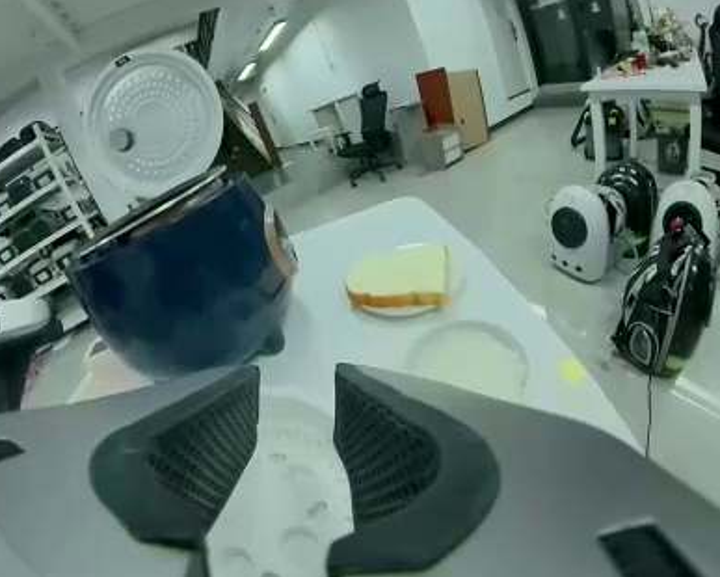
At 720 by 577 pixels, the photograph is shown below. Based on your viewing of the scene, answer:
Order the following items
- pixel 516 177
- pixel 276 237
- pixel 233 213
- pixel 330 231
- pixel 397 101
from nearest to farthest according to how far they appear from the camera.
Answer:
pixel 233 213
pixel 276 237
pixel 330 231
pixel 516 177
pixel 397 101

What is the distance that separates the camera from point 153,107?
32.0 centimetres

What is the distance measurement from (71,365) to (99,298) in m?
2.557

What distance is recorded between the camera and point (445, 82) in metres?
2.394

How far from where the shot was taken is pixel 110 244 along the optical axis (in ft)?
0.644

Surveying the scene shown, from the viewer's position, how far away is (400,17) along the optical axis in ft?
7.087

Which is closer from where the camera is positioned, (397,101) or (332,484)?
(332,484)

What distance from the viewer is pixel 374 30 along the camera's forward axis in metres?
2.472

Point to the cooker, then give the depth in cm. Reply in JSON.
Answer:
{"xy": [183, 276], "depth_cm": 23.3}

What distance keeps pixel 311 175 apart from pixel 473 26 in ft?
9.335

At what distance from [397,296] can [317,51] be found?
4595mm

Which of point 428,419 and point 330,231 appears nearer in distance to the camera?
point 428,419

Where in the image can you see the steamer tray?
(276, 536)

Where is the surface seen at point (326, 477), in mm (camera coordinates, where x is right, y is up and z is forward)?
(-21, -155, 218)

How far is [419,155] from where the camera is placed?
116.33 inches

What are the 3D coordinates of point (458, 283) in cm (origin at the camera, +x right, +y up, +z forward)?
(12.1, 0.3, 35.0)

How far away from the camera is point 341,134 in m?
3.170

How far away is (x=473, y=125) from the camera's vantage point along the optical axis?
2.774m

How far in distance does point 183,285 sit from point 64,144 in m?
3.290
